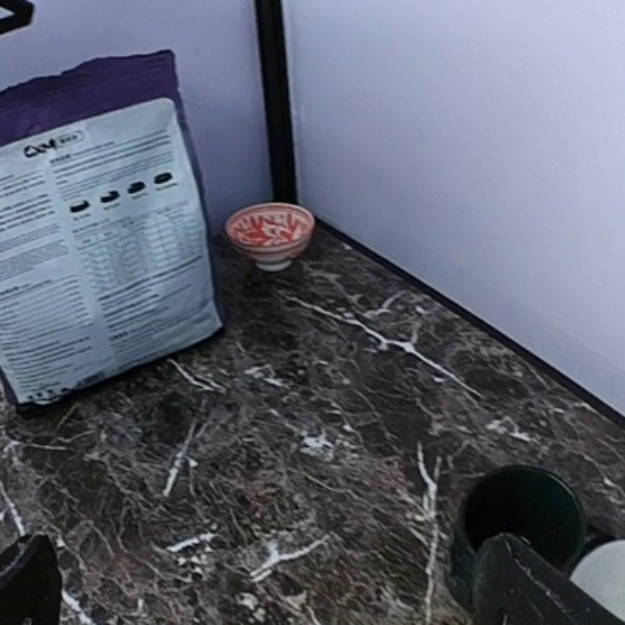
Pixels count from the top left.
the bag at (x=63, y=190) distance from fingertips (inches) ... 16.4
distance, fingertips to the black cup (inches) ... 12.5
